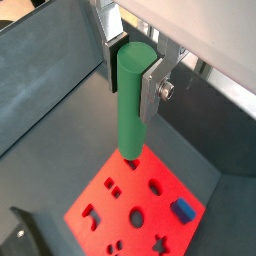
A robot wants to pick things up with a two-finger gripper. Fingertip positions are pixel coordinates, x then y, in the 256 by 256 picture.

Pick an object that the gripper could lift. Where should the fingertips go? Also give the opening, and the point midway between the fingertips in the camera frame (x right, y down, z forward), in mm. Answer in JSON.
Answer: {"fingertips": [[165, 196], [196, 229]], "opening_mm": 77, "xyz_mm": [120, 136, 334]}

